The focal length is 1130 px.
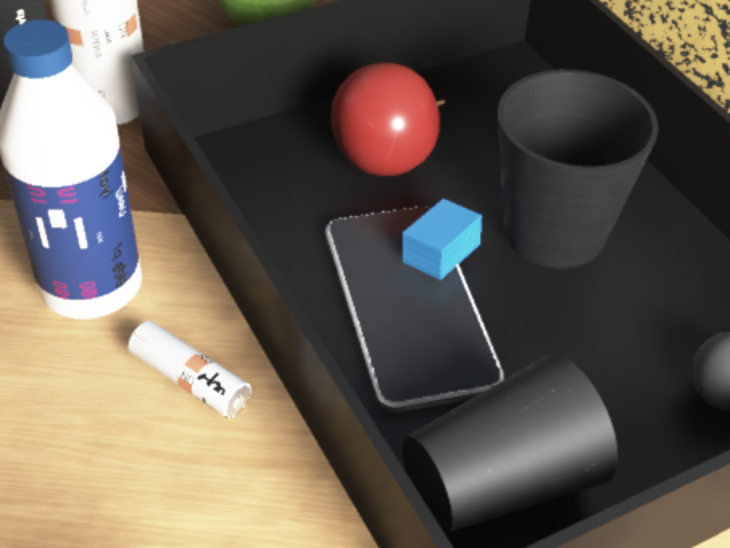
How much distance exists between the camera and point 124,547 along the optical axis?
543 millimetres

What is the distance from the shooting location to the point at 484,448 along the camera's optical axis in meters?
0.513

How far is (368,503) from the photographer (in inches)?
21.13

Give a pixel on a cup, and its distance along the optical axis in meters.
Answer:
(572, 132), 0.686 meters

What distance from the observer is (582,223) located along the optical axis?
641mm

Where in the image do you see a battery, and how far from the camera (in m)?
(189, 369), 0.593 m

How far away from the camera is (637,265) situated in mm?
680

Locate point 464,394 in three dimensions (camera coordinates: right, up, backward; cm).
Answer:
(5.3, -6.4, -60.1)

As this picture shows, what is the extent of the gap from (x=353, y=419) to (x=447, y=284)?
0.530 feet

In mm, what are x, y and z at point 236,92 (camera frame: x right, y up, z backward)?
(-85, 119, -743)

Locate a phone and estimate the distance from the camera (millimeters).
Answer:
[410, 316], 636 millimeters

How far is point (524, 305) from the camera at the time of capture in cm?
65.5

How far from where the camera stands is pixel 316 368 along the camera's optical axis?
0.542 m

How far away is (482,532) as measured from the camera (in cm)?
55.1

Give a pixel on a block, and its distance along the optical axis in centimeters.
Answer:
(442, 239), 64.6 centimeters

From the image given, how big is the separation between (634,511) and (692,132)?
300 millimetres
